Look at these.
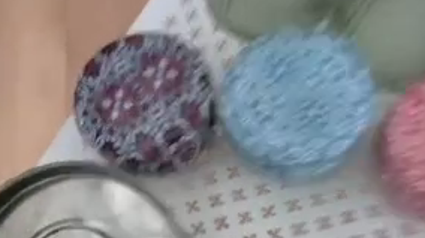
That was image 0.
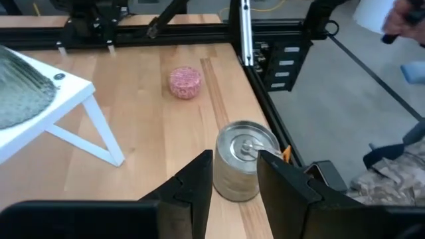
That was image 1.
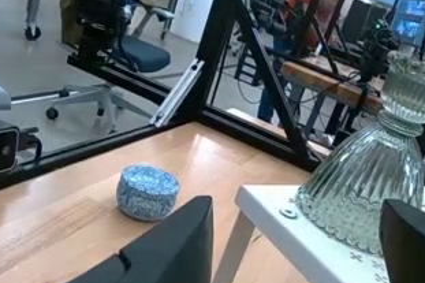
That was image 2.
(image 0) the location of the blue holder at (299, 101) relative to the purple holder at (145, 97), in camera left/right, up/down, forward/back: 6.3 centimeters right, 0.3 centimeters down and 1.1 centimeters back
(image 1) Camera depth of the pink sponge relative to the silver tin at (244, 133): farther.
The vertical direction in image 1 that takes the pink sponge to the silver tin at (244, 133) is down.
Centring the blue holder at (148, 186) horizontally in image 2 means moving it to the right.
